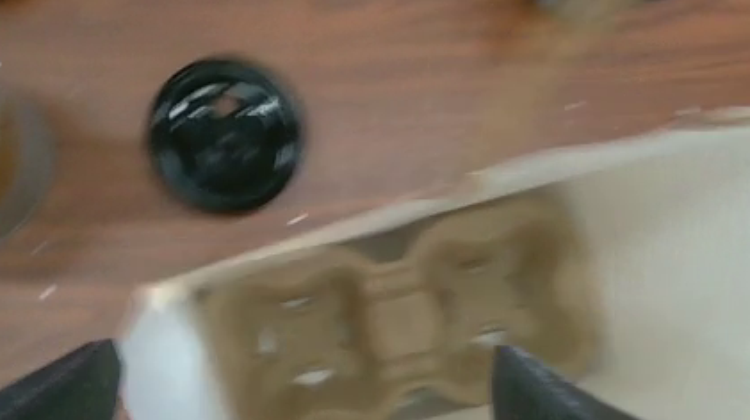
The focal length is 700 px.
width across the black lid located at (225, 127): 8.6 centimetres
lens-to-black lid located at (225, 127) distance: 40.6 centimetres
